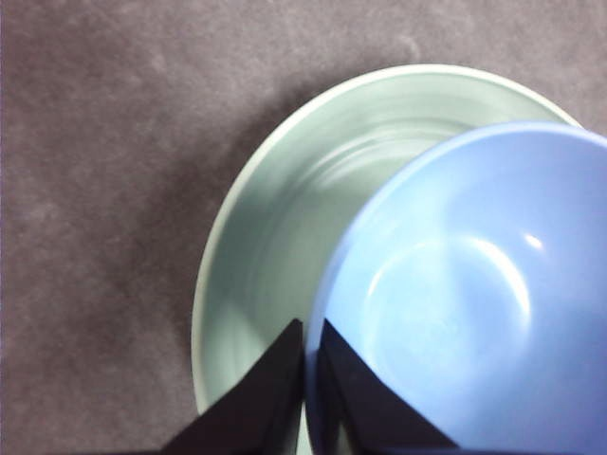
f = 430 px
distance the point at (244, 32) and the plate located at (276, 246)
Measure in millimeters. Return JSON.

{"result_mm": 91}

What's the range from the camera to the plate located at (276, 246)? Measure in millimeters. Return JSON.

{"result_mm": 162}

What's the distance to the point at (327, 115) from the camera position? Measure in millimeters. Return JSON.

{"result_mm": 160}

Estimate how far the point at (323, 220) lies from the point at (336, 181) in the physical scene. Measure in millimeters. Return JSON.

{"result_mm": 17}

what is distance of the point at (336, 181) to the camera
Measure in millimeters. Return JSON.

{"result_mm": 173}

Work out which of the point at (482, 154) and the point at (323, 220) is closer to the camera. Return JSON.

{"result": "point at (482, 154)"}

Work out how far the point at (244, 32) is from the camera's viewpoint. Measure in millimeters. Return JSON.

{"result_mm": 179}

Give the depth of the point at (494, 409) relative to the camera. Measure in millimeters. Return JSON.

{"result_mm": 162}

